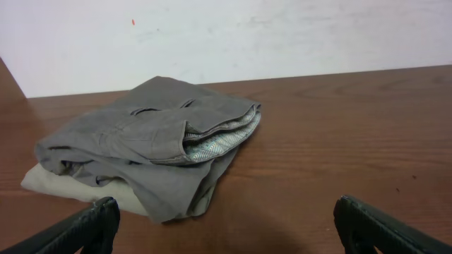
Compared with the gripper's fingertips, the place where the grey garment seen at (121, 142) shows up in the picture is higher.
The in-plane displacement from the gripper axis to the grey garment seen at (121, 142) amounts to 4.6 inches to the left and 2.1 inches down.
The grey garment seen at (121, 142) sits 7.8 inches from the gripper's fingertips.
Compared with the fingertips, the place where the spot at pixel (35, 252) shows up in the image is lower.
